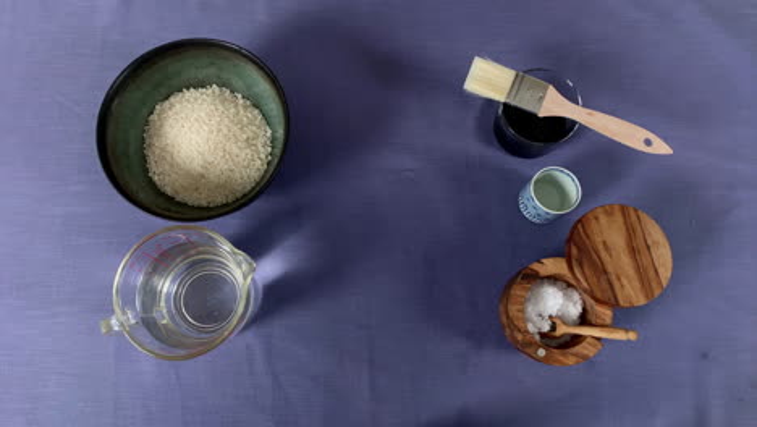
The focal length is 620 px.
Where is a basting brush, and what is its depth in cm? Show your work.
Location: (554, 104)
Edge pixels: (468, 71), (672, 151)
Apparent size = sqrt((672 - 468)**2 + (151 - 71)**2) = 219 px
Real size ~ 21.1 cm
Distance = focal length * real size / apparent size = 620 * 21.1 / 219 = 59.7 cm
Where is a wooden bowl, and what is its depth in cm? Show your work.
Location: (523, 332)
Edge pixels: (511, 280), (592, 356)
Apparent size = sqrt((592 - 511)**2 + (356 - 280)**2) = 111 px
Real size ~ 10.5 cm
Distance = focal length * real size / apparent size = 620 * 10.5 / 111 = 58.6 cm
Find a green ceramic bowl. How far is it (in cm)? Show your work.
Location: (160, 88)
Edge pixels: (104, 169), (261, 62)
Apparent size = sqrt((261 - 104)**2 + (169 - 62)**2) = 190 px
Real size ~ 18.5 cm
Distance = focal length * real size / apparent size = 620 * 18.5 / 190 = 60.4 cm
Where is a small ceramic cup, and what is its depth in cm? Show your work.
Location: (549, 194)
Edge pixels: (521, 211), (576, 178)
Apparent size = sqrt((576 - 521)**2 + (211 - 178)**2) = 64 px
Real size ~ 6.5 cm
Distance = focal length * real size / apparent size = 620 * 6.5 / 64 = 63.0 cm
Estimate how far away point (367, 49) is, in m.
0.67
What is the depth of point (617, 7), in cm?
67.2
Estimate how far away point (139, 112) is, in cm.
61.0
